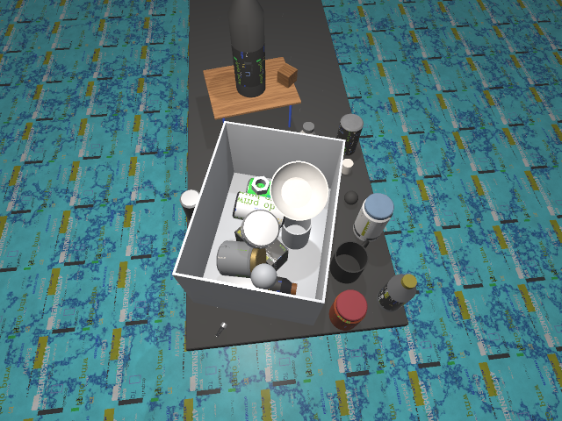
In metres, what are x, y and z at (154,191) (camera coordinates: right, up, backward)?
(-0.610, 0.091, -1.761)

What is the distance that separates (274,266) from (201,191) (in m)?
0.255

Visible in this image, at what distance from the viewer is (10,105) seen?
200.3cm

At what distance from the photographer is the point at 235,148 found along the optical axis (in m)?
0.979

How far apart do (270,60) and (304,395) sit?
1186 mm

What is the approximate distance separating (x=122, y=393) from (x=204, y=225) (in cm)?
90.5

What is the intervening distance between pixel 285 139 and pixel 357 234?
1.048ft

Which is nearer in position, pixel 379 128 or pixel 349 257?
pixel 349 257

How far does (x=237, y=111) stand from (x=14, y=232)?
129.8 cm

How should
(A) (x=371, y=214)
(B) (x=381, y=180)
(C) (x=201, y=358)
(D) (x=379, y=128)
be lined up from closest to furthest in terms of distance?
(A) (x=371, y=214) → (C) (x=201, y=358) → (B) (x=381, y=180) → (D) (x=379, y=128)

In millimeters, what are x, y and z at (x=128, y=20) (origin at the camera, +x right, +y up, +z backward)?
(-992, 1238, -2367)

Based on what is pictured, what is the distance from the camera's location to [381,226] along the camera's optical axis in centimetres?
90.2

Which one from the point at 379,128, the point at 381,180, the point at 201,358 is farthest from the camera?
the point at 379,128

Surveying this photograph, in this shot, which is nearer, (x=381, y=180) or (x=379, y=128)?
(x=381, y=180)

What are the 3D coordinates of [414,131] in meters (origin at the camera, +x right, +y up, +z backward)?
(0.721, 0.431, -1.970)

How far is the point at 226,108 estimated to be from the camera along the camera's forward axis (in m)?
1.045

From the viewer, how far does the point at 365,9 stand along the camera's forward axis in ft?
8.102

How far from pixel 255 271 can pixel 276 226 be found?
0.353 ft

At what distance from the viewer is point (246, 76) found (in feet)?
3.277

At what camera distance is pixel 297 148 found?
3.051ft

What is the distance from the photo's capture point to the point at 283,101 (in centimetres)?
106.2

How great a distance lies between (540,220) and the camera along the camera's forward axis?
67.88 inches
